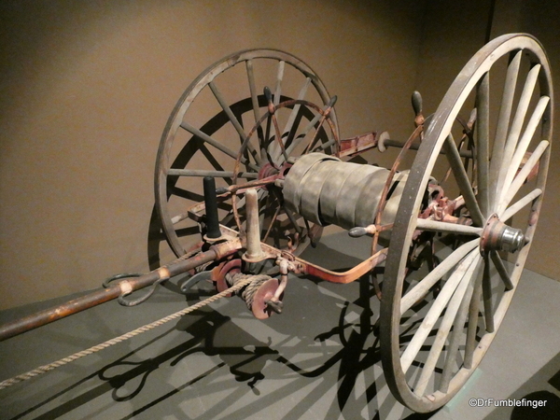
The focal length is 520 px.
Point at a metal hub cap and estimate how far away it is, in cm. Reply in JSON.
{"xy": [501, 237], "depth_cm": 166.5}
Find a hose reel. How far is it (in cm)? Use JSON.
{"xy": [341, 191], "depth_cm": 206.2}
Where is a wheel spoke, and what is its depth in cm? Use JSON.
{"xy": [503, 119], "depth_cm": 165.5}
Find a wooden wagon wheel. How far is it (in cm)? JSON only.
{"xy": [490, 235], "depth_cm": 168.7}
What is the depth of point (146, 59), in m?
2.447
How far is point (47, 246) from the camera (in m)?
2.509
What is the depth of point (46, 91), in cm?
229.9
